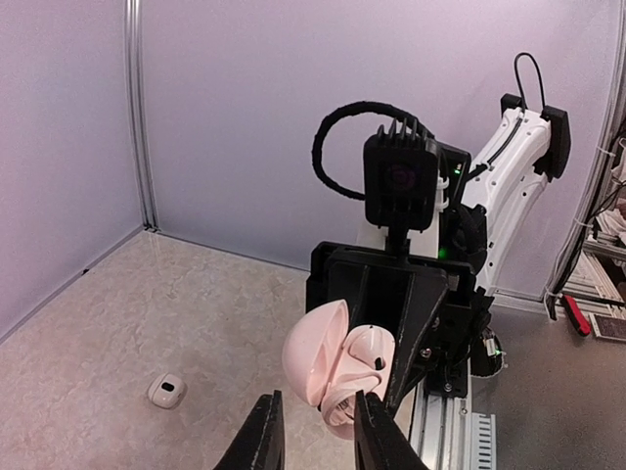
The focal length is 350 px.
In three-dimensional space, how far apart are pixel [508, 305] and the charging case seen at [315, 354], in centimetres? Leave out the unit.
67.8

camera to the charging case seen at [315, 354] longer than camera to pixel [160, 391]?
no

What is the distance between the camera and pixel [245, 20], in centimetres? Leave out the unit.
58.6

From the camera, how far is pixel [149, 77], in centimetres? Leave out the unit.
70.3

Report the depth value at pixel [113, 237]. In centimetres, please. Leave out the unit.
77.4

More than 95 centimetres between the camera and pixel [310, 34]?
no

